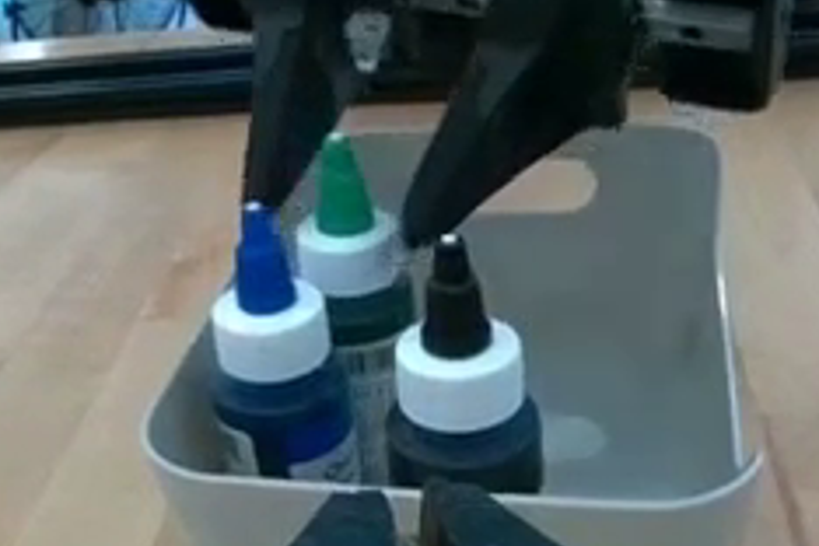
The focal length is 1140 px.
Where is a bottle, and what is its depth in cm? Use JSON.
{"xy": [463, 421], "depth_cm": 25.1}
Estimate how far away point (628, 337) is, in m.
0.393
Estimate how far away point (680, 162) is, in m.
0.365
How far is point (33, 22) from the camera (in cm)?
362.0
